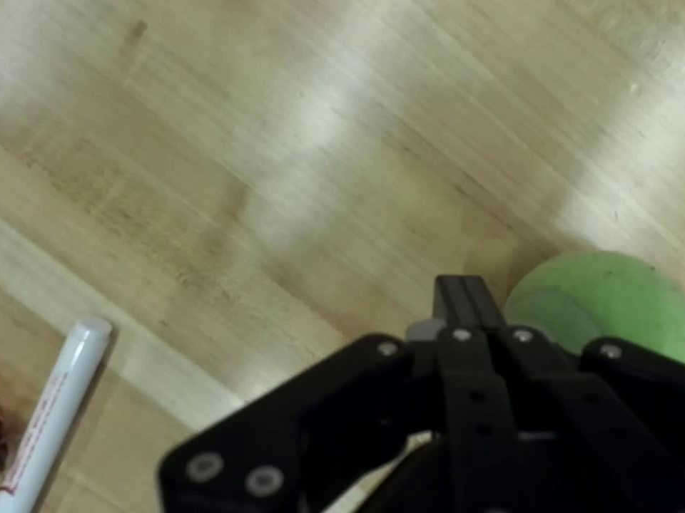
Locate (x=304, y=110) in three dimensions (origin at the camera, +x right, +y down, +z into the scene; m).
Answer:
(-0.015, -0.057, 0.206)

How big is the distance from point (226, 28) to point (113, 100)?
0.178 ft

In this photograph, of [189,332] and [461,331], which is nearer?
[461,331]

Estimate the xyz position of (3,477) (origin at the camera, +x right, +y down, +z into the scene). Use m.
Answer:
(-0.144, 0.095, 0.232)

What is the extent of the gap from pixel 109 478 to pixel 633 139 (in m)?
0.267

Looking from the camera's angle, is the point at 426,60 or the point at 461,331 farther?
the point at 426,60

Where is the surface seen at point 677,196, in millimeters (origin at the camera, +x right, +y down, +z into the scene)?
(130, -23, 196)

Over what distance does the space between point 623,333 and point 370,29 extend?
5.48 inches

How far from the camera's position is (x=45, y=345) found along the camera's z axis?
0.237 m

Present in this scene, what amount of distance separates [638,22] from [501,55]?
51 millimetres

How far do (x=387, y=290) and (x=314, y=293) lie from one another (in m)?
0.031

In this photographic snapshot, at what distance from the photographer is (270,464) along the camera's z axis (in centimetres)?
8.6

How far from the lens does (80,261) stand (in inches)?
8.97

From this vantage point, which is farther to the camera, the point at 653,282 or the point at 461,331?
the point at 653,282

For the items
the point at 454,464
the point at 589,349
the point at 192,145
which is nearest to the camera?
the point at 454,464

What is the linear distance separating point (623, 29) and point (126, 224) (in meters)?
0.209

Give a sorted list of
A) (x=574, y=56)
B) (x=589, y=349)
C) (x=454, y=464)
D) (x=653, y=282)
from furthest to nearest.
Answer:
(x=574, y=56) > (x=653, y=282) > (x=589, y=349) > (x=454, y=464)

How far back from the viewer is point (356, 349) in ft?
0.386

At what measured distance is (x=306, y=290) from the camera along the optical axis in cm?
21.9

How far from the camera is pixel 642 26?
18.7 cm

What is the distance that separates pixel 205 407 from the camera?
234 millimetres

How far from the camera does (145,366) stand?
23.3 cm

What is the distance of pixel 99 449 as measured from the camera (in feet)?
0.797
